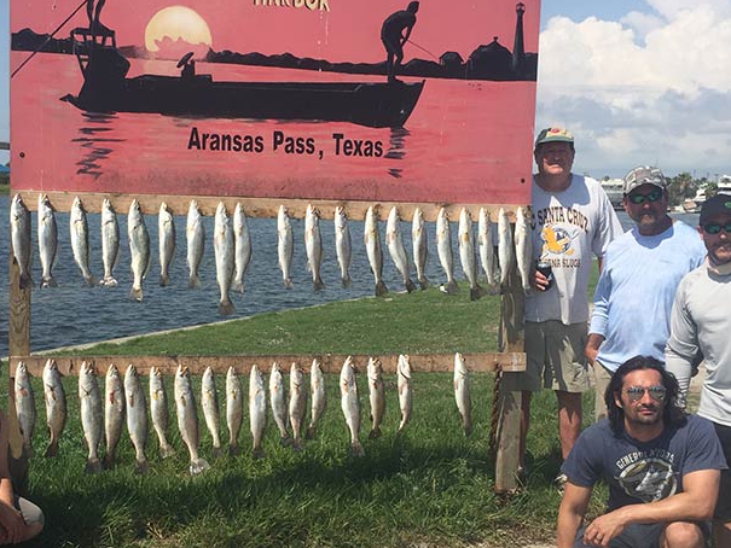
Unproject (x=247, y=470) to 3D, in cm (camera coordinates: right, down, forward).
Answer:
(-75, 124, 591)

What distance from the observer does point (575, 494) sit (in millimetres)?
4380

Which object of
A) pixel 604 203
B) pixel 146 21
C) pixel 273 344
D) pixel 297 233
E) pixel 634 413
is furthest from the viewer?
pixel 297 233

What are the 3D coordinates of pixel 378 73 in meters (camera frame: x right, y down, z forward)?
(0.07, -1.15, 5.51)

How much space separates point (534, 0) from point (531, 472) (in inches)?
119

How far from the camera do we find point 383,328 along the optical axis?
1470cm

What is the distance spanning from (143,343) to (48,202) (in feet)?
24.7

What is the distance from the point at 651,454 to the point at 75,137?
3.30 m

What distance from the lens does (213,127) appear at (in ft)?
17.2

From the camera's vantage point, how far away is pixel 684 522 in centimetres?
423

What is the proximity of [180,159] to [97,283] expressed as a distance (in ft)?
2.72

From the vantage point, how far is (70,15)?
16.2 feet

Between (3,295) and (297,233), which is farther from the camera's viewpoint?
(297,233)

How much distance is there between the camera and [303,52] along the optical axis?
5.36 meters

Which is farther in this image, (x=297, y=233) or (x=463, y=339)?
(x=297, y=233)

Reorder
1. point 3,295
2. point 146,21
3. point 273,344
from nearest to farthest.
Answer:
1. point 146,21
2. point 273,344
3. point 3,295

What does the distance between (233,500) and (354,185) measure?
6.38ft

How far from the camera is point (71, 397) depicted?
351 inches

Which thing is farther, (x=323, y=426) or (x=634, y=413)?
(x=323, y=426)

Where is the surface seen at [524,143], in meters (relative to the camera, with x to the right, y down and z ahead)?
(0.94, -0.78, 5.78)

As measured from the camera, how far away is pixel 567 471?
4.47 metres

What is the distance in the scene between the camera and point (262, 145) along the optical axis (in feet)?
17.4

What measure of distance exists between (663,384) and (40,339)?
501 inches
